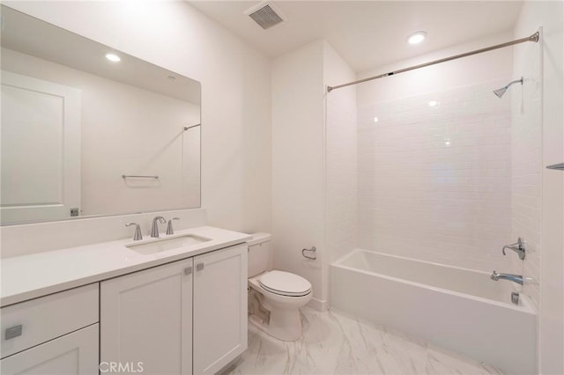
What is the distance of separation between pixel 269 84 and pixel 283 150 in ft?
2.50

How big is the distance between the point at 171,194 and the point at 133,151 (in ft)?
1.24

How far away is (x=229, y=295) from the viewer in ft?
4.59

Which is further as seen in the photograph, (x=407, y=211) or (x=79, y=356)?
(x=407, y=211)

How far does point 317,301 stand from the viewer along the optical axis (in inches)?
87.1

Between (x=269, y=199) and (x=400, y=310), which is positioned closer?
(x=400, y=310)

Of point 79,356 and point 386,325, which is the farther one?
point 386,325

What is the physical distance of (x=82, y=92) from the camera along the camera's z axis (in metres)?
1.31

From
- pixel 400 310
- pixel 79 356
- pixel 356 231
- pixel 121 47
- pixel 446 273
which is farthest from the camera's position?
pixel 356 231

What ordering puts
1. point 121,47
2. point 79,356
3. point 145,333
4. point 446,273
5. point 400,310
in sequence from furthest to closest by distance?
1. point 446,273
2. point 400,310
3. point 121,47
4. point 145,333
5. point 79,356

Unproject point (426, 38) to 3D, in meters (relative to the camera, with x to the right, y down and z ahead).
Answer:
(1.36, -1.41, 2.18)

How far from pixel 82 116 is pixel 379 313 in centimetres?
256

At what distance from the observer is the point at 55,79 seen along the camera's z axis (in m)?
1.22

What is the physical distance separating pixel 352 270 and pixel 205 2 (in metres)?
2.56

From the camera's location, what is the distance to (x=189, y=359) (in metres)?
1.19

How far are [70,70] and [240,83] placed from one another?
1255 mm

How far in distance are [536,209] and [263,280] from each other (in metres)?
1.91

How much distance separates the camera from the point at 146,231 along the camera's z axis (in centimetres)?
154

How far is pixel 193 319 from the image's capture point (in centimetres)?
121

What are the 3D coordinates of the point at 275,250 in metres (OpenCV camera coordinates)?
(-0.07, 0.69, 2.50)

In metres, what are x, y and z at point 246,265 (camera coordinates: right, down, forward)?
(-0.24, 0.52, 1.53)

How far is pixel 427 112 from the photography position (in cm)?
243

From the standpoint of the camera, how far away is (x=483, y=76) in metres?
2.18
